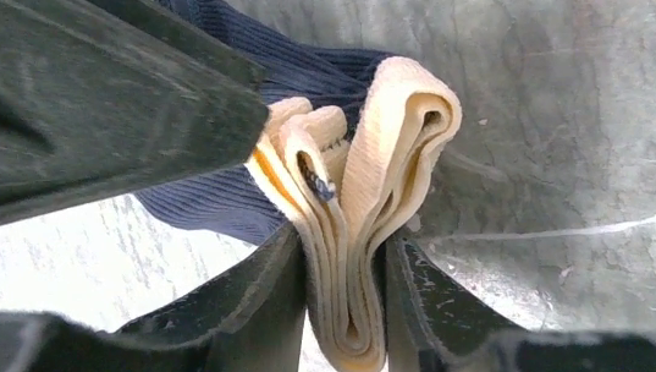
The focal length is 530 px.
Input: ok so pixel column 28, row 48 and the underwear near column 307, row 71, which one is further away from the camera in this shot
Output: the underwear near column 307, row 71
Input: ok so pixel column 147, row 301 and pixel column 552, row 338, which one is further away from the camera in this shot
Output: pixel column 147, row 301
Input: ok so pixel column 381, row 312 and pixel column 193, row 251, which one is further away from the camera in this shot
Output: pixel column 193, row 251
